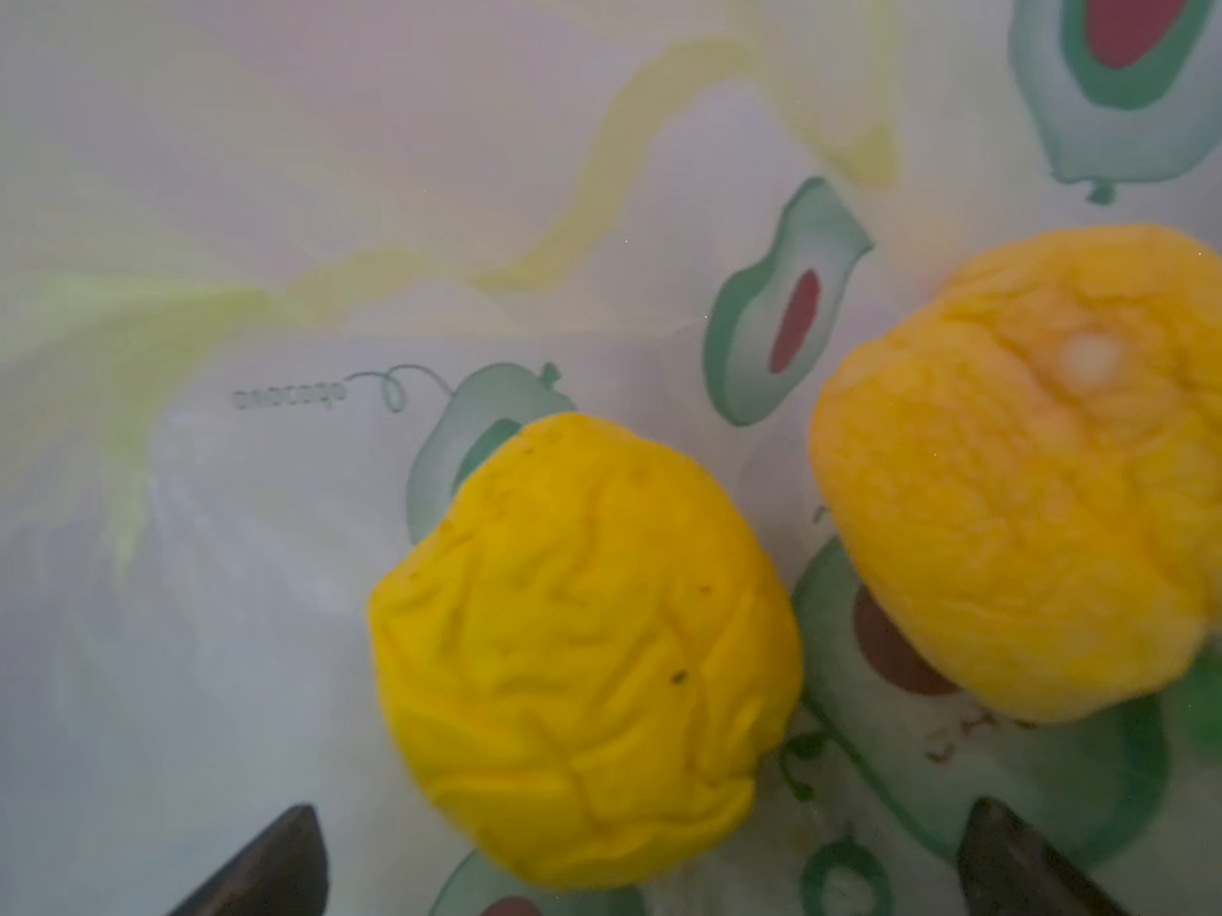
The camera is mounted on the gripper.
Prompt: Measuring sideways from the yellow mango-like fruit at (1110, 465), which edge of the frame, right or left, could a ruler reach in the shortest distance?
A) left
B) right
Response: B

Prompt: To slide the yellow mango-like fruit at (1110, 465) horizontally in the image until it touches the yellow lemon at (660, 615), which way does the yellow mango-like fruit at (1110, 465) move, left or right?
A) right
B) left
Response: B

